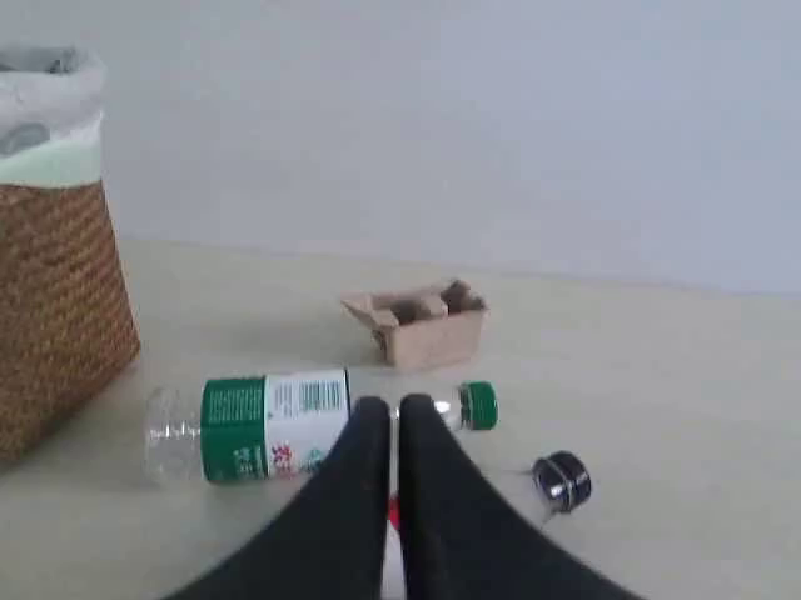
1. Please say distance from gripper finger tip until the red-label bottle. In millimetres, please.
258 mm
